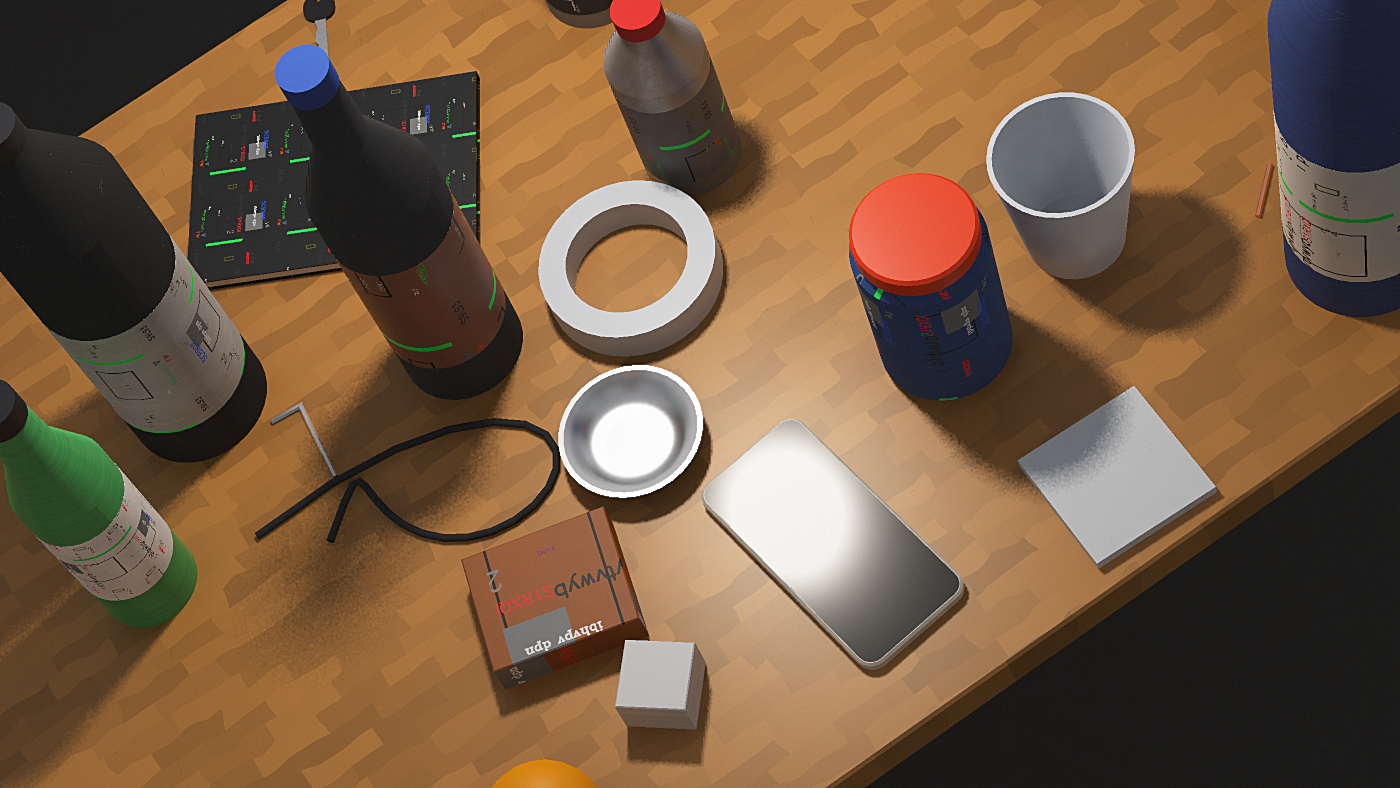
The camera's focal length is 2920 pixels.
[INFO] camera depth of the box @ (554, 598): 1.66 meters
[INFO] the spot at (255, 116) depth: 1.89 meters
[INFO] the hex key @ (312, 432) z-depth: 1.77 meters
